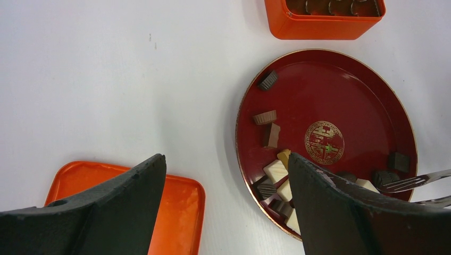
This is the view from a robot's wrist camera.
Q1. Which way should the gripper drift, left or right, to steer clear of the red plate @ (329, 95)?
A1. left

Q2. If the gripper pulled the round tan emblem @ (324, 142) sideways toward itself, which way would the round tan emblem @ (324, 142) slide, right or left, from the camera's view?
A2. left

